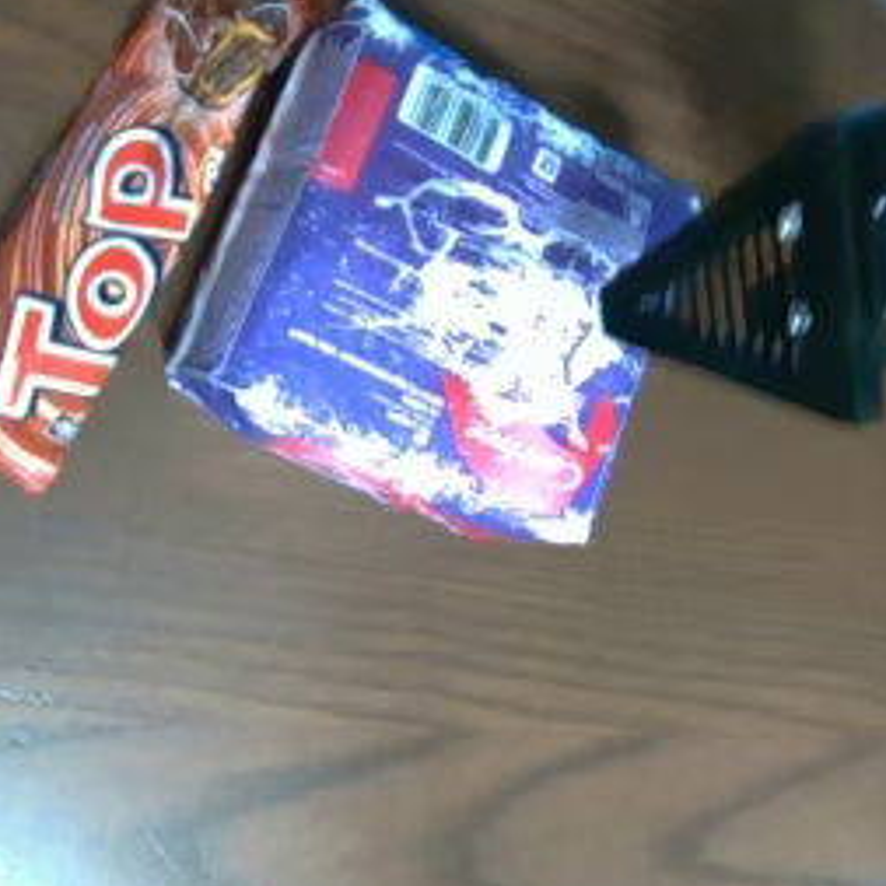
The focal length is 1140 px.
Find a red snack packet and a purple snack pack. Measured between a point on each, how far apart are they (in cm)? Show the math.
Red snack packet: pixel (5, 372), depth ~ 30.1 cm
Purple snack pack: pixel (397, 348), depth ~ 31.5 cm
Difference in the image plane ~ 10.3 cm
Depth difference = 31.5 - 30.1 = 1.4 cm
Distance = sqrt(difference in the image plane**2 + depth difference**2) = sqrt(10.3**2 + 1.4**2) = 10.4 cm
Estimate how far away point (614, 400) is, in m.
0.348
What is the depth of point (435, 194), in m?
0.315
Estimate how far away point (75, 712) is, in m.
0.335
